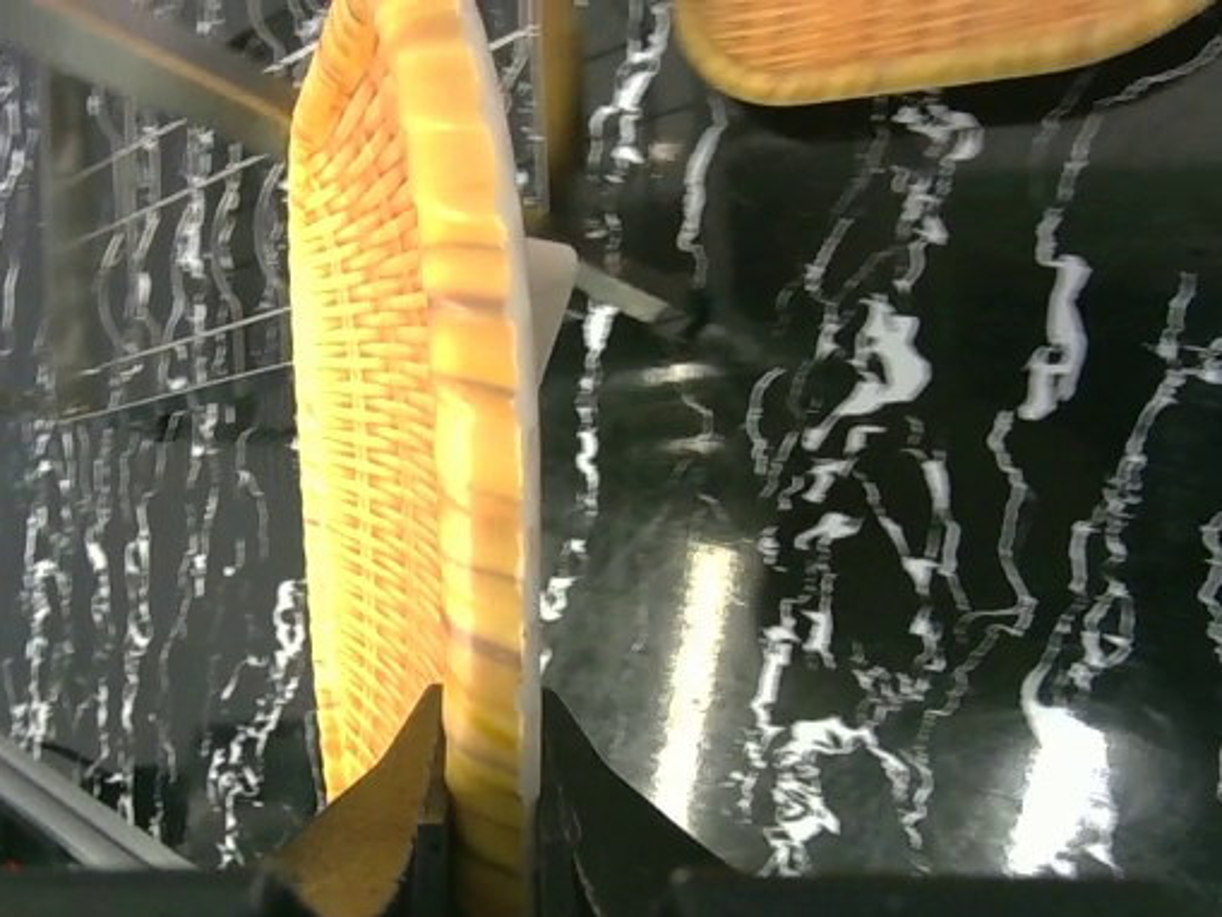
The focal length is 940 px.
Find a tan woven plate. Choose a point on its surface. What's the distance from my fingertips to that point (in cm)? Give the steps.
Where the fingertips would meet: at (492, 709), depth ≈ 14.9 cm
Tan woven plate: at (764, 49), depth ≈ 33.2 cm
Forward = object depth - fingertip depth = 33.2 - 14.9 = 18.3 cm
Right of the fingertips ≈ 9.5 cm
Down from the fingertips ≈ -21.1 cm
Straight-line distance = sqrt(forward^2 + right^2 + down^2) = sqrt(18.3^2 + 9.5^2 + (-21.1)^2) = 29.5 cm
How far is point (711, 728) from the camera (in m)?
0.381
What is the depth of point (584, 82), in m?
0.411
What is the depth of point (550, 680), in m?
0.429
